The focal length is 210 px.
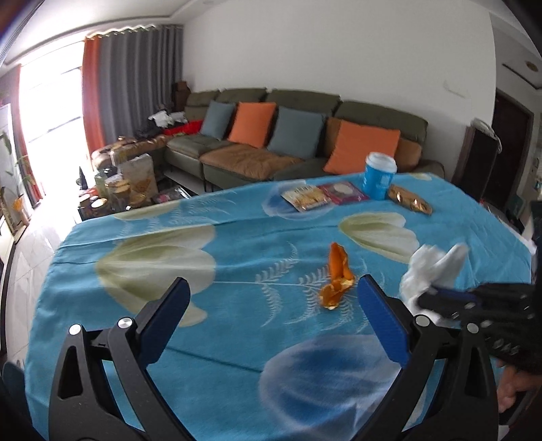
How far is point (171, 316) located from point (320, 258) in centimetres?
17.8

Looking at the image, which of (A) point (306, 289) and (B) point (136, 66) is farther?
(B) point (136, 66)

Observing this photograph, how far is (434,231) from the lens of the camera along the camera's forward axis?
279mm

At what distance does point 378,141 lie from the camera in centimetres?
115.0

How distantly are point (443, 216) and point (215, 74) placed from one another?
3122mm

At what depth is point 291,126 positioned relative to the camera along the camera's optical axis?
4.900 ft

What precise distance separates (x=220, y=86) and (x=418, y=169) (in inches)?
102.46

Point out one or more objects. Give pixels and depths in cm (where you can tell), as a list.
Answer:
- clear cracker packet (306, 198)
- white lid (381, 160): 32.2 cm
- curled orange peel (337, 281)
- flat red packet (341, 191): 36.1 cm
- blue cloth (237, 339): 14.7 cm
- crinkled gold foil wrapper (410, 203): 33.0 cm

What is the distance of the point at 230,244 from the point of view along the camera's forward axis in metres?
0.242

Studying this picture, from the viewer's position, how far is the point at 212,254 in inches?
8.86

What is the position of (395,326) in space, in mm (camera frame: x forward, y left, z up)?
(66, -50, -44)

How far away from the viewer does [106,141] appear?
239.8 cm

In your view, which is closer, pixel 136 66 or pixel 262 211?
pixel 262 211

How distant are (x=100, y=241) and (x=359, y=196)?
1.414 ft

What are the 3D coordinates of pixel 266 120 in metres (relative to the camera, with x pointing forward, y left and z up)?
(1.629, 0.054, 0.835)

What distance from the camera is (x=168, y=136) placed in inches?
80.48

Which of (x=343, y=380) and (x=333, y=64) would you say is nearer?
(x=343, y=380)

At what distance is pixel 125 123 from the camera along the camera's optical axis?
2543mm
